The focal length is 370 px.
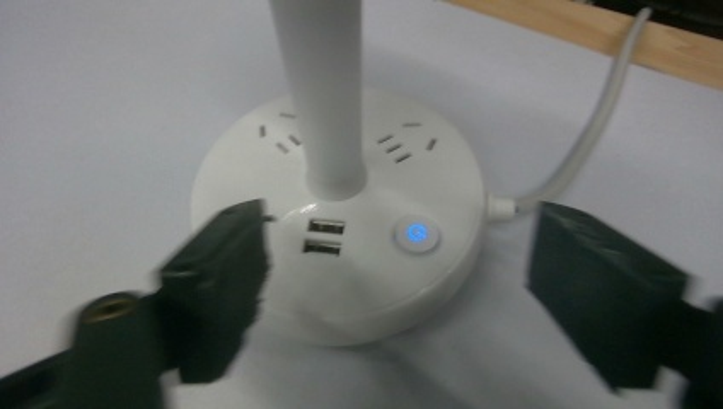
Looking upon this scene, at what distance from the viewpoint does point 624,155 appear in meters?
0.191

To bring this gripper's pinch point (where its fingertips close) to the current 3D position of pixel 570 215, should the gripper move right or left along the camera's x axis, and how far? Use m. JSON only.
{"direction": "right", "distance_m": 0.037}

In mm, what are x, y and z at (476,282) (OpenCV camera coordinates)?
(48, 32, 153)

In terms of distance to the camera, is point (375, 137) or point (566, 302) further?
point (375, 137)

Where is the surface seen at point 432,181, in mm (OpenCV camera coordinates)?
(28, -9, 145)

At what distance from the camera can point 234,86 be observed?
22.5 centimetres

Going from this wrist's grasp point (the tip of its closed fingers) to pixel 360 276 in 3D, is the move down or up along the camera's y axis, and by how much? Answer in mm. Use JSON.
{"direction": "down", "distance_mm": 18}

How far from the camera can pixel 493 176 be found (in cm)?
18.4

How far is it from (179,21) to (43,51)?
9.0 cm

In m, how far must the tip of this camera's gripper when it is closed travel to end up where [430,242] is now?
0.024

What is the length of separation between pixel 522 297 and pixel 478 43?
0.176 meters

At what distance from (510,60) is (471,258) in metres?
0.163

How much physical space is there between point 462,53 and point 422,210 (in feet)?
0.495

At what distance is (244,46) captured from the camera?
0.247 metres

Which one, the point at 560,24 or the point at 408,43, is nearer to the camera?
the point at 408,43

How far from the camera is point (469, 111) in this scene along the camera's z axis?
0.210 meters

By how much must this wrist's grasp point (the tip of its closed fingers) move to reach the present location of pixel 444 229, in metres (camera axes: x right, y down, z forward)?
(0.021, 0.002, 0.020)

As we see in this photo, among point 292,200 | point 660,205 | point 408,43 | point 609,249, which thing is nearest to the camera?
point 609,249

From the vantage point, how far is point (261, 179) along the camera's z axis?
14.7 centimetres

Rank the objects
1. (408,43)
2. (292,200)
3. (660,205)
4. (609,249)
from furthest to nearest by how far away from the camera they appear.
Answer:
(408,43) > (660,205) > (292,200) > (609,249)

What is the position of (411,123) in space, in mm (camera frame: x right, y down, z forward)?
(22, -36, 164)

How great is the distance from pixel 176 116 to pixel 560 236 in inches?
8.12

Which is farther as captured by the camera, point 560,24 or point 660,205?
point 560,24

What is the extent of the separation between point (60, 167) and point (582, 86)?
29.6cm

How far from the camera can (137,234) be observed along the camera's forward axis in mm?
168

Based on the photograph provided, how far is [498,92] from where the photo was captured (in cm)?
21.9

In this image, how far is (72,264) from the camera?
16.0cm
